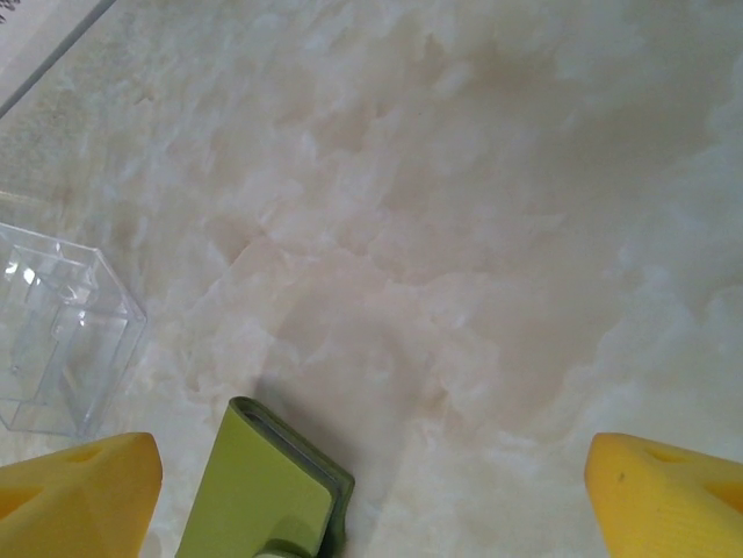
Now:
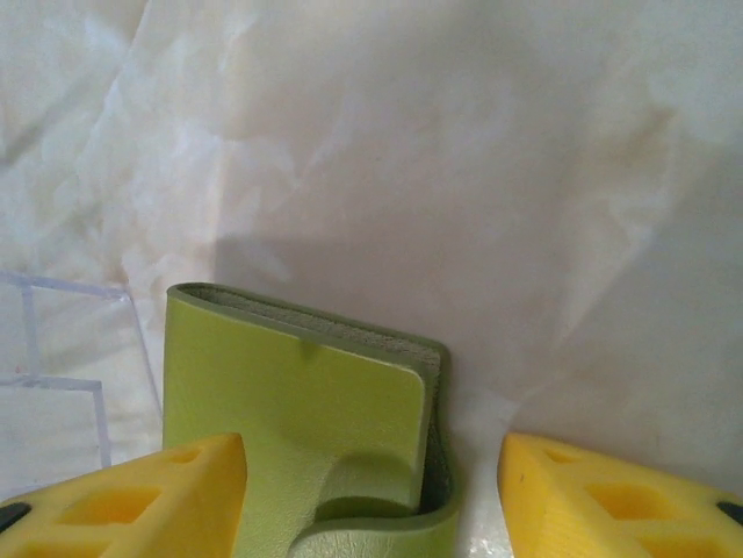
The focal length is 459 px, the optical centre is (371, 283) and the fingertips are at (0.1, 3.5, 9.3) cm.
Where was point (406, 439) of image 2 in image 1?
[318, 519]
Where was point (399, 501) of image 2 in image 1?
[308, 550]
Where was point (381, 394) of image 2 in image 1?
[312, 494]
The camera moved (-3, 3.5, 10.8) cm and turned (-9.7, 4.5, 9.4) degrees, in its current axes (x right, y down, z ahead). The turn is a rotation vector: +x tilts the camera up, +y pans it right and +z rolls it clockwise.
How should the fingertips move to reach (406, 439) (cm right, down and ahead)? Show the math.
Match in image 1: (318, 519)
Lens distortion: small
With the camera's turn undone = (318, 519) rotated by (9.7, -4.5, -9.4) degrees = (317, 437)
Parallax in x = 317 - 406 = -89 px
Pixels from centre = 317 - 371 = -54 px
Depth = (focal length × move right - pixels from centre × move ahead) / parallax = (459 × (-3) - (-54) × 10.8) / (-89) = (-1377 - (-583.2)) / (-89) = -793.8 / (-89) = 8.9 cm
Right of the camera = (x - centre x) × depth / focal length = (406 - 371) × 8.9 / 459 = 0.7 cm
Down from the camera = (y - centre y) × depth / focal length = (439 - 283) × 8.9 / 459 = 3.0 cm
From the fingertips = (right, down, depth) - fingertips = (0.7, 3.0, 8.9) - (0.1, 3.5, 9.3) = (0.6, -0.5, -0.4) cm
Between the fingers? yes
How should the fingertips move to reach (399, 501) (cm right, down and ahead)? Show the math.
Match in image 1: (308, 550)
Lens distortion: small
With the camera's turn undone = (308, 550) rotated by (9.7, -4.5, -9.4) degrees = (313, 466)
Parallax in x = 313 - 399 = -86 px
Pixels from centre = 313 - 371 = -58 px
Depth = (focal length × move right - pixels from centre × move ahead) / parallax = (459 × (-3) - (-58) × 10.8) / (-86) = (-1377 - (-626.4)) / (-86) = -750.6 / (-86) = 8.7 cm
Right of the camera = (x - centre x) × depth / focal length = (399 - 371) × 8.7 / 459 = 0.5 cm
Down from the camera = (y - centre y) × depth / focal length = (501 - 283) × 8.7 / 459 = 4.1 cm
From the fingertips = (right, down, depth) - fingertips = (0.5, 4.1, 8.7) - (0.1, 3.5, 9.3) = (0.4, 0.6, -0.6) cm
Between the fingers? yes
